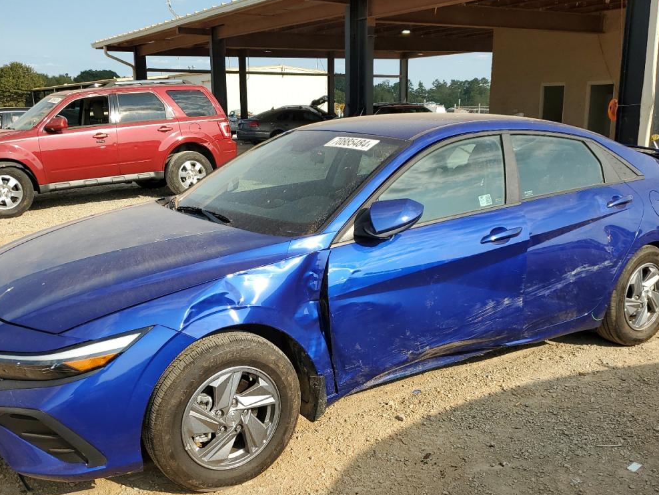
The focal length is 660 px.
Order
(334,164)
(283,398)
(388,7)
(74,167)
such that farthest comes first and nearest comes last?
(388,7) > (74,167) > (334,164) > (283,398)

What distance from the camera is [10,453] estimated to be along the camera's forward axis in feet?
8.68

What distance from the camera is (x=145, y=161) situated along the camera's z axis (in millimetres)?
10715

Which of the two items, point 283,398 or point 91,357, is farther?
point 283,398

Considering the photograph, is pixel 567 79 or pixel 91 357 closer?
pixel 91 357

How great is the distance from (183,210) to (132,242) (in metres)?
0.64

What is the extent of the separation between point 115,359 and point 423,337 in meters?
1.58

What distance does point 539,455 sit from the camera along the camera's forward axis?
128 inches

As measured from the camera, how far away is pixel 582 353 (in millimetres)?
4472

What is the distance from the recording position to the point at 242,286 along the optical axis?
2924 mm

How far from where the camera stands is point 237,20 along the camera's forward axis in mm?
19968

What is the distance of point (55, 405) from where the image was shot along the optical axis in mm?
2527

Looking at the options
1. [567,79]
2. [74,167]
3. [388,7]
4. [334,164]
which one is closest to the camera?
[334,164]

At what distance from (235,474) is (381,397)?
1181mm

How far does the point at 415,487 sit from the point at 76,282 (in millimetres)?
1784

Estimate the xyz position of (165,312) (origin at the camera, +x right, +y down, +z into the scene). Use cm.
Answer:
(-68, 27, 272)

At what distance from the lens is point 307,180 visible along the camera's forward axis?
3.83 meters

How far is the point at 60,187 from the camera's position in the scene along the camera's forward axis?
1023cm

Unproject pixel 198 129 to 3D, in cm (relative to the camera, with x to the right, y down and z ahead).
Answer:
(-219, -196, 1115)

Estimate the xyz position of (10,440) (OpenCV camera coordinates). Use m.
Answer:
(-1.28, 0.77, 2.63)

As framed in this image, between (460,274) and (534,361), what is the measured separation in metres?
1.24

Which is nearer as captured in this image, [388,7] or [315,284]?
[315,284]

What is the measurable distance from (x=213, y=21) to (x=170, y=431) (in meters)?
18.8
